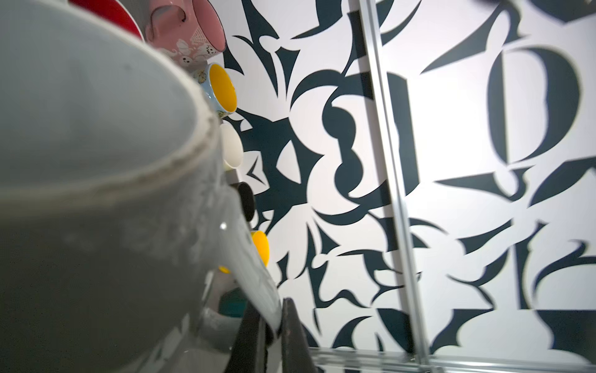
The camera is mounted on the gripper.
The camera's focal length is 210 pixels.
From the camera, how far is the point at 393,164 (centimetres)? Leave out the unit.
49
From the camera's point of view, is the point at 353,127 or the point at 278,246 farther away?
point at 278,246
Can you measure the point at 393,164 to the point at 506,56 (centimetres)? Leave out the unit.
28
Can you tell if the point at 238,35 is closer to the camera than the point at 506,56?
no
